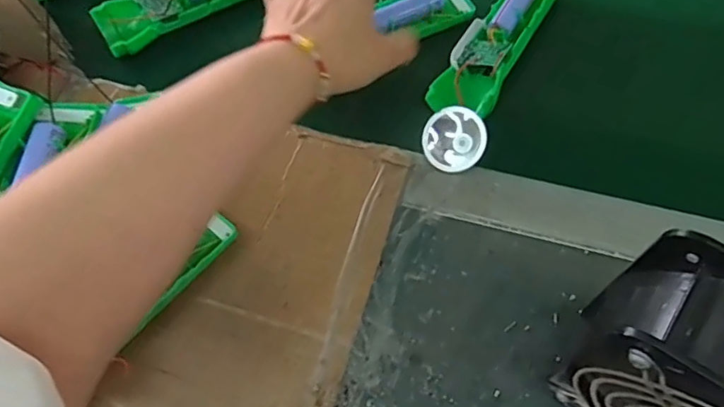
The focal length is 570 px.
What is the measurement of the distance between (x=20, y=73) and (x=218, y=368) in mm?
286

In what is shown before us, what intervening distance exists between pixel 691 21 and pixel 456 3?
18.46 inches

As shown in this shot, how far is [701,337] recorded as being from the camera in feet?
0.688

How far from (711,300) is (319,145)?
262 millimetres

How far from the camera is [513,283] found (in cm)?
35.8

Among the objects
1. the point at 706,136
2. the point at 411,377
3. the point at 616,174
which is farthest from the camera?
the point at 616,174

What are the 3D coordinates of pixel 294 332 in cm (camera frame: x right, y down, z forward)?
(-4.2, 8.0, 35.2)

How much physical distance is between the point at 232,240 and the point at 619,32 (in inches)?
26.24

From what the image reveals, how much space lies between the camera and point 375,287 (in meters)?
0.363

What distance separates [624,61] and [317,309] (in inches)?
25.47

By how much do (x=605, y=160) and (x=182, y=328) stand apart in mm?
670

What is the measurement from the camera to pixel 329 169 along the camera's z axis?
1.301ft

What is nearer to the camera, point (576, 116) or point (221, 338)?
point (221, 338)

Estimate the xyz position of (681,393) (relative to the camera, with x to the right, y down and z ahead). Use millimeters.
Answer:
(118, 70, 205)

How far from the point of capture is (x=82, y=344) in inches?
8.35

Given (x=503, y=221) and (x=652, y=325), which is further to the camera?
(x=503, y=221)

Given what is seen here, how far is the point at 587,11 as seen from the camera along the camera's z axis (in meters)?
0.808

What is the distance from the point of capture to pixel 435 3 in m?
0.426

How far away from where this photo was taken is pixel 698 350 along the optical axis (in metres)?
0.207

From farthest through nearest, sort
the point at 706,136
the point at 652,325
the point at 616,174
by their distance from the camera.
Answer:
1. the point at 616,174
2. the point at 706,136
3. the point at 652,325

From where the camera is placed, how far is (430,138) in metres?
0.390

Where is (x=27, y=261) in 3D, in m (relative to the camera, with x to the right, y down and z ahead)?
(-0.113, 0.020, 0.196)

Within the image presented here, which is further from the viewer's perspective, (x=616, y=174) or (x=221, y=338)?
(x=616, y=174)
